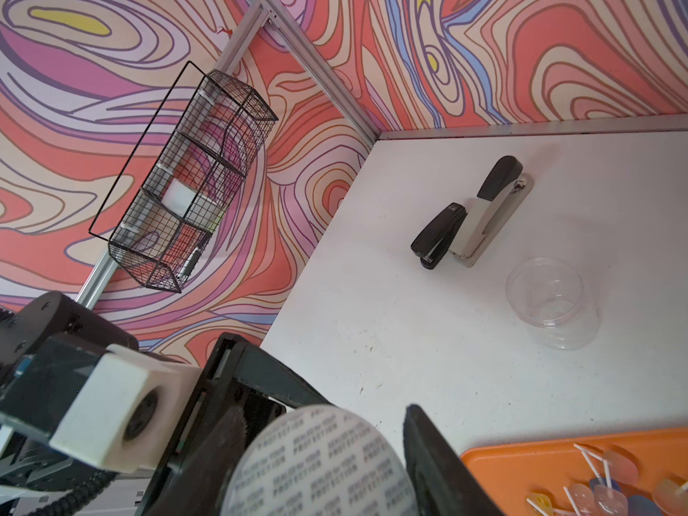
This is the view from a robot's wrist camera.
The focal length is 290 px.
Checking: how far is the round silvery printed seal at pixel x=321, y=464 from my camera right now? I need it in centimeters.
=> 8.7
Checking: how far is the spot at pixel x=51, y=384 from my camera right now? I need it in centimeters.
=> 10.0
Checking: how far is the spot at pixel x=669, y=119 from my camera right now? I need it in centimeters.
=> 38.3
